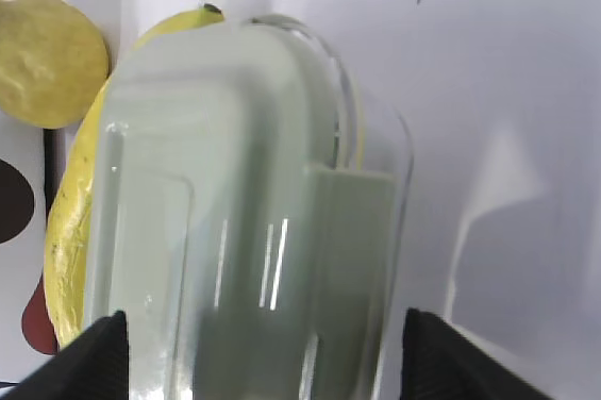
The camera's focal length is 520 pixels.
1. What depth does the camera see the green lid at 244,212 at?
10.2 centimetres
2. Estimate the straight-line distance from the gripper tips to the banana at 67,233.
16.0 centimetres
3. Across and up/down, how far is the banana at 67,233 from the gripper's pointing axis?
left: 9.0 centimetres; down: 2.9 centimetres
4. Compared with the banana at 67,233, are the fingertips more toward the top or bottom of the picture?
bottom
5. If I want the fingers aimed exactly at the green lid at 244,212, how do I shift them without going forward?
left: 0.3 centimetres; up: 3.5 centimetres
